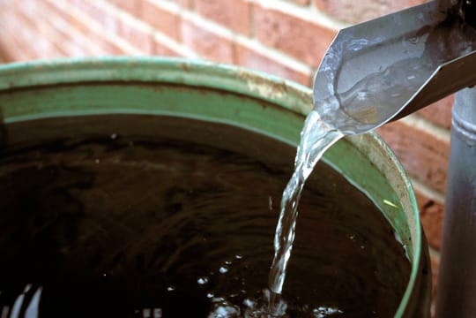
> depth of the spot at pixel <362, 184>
In camera coordinates, the spot at pixel <362, 184> has a depth of 1.63 m.
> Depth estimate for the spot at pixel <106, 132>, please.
In camera coordinates, the spot at pixel <106, 132> has a depth of 1.93 m.
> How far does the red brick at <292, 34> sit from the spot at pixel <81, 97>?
The estimated distance from the red brick at <292, 34> to the spot at pixel <81, 97> is 0.53 m.
